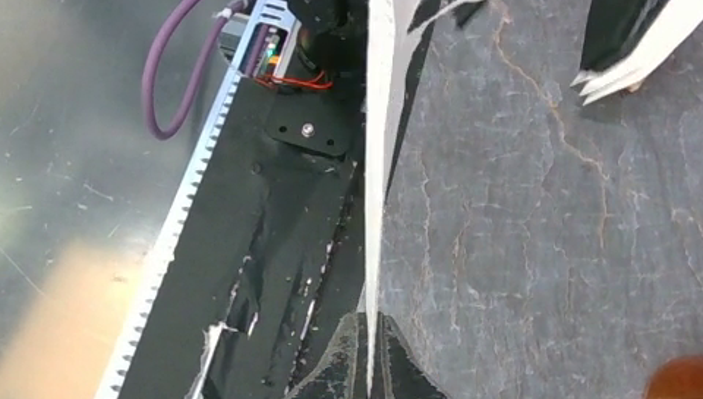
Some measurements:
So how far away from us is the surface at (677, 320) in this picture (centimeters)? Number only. 49.2
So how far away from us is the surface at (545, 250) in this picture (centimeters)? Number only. 50.9
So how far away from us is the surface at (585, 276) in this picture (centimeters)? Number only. 50.2
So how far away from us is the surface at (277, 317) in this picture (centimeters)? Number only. 46.9
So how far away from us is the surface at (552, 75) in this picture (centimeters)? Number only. 57.9
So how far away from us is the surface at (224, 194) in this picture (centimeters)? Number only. 50.3
